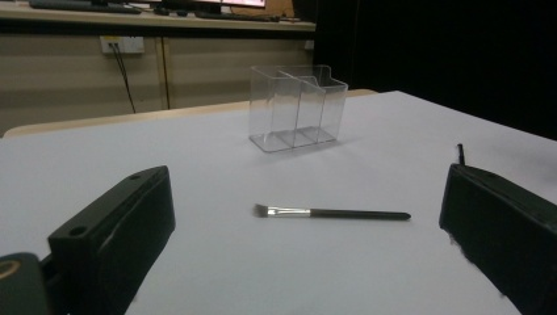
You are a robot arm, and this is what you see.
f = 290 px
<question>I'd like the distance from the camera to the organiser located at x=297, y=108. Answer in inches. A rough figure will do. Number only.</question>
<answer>14</answer>
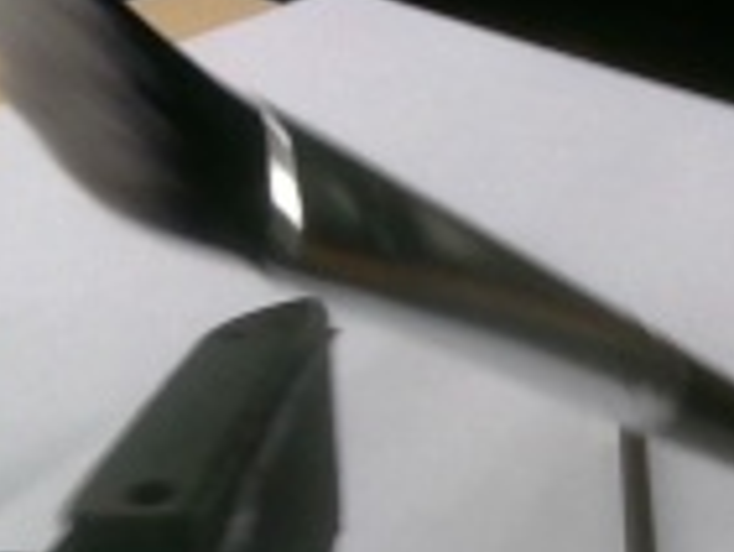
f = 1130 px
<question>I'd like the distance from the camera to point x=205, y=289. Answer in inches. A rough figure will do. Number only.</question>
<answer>14</answer>
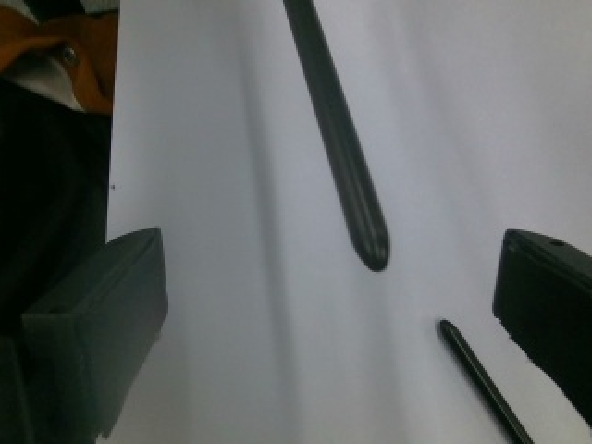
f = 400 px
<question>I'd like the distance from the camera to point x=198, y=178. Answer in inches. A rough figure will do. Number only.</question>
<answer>8</answer>
